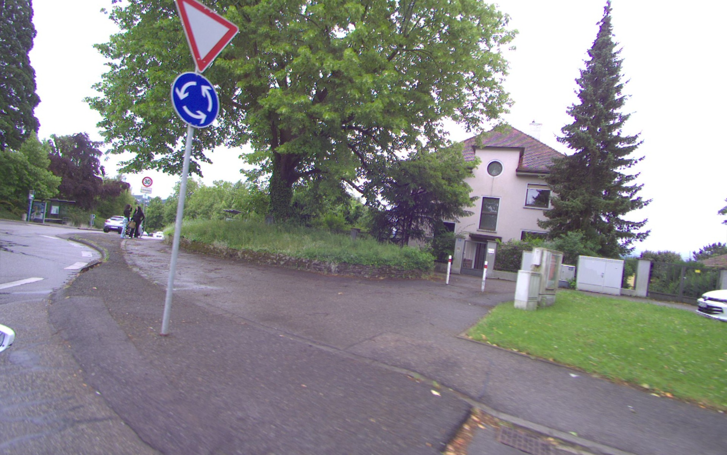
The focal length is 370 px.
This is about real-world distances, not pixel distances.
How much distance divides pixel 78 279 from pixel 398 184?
1505 cm

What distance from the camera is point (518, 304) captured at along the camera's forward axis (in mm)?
8967

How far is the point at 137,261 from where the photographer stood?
10.8m

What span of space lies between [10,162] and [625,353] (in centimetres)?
5227

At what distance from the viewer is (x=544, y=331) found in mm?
6823

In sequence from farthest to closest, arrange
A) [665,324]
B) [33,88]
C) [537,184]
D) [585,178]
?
[33,88]
[537,184]
[585,178]
[665,324]

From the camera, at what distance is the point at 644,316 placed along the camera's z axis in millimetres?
8893

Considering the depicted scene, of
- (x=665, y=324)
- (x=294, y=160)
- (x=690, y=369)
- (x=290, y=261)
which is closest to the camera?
(x=690, y=369)

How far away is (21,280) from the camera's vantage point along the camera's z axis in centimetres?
696

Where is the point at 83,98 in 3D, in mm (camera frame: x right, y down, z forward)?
(-9760, -4623, 12948)

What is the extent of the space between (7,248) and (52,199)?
4532 centimetres

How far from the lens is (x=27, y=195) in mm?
40440

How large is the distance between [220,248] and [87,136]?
47507mm

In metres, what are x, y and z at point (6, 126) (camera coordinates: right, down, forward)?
(-38.88, -11.56, 40.46)

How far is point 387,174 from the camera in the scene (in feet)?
62.0

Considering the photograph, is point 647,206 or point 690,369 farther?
point 647,206

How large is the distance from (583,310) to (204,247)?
12.8 m

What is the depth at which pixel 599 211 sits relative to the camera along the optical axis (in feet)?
60.5

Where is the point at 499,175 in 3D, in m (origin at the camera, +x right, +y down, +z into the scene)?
(9.02, -3.99, 25.11)

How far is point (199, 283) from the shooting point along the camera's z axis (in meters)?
8.58

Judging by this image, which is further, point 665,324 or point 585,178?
point 585,178

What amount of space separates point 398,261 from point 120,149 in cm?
1078

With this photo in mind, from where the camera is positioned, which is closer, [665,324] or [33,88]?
[665,324]
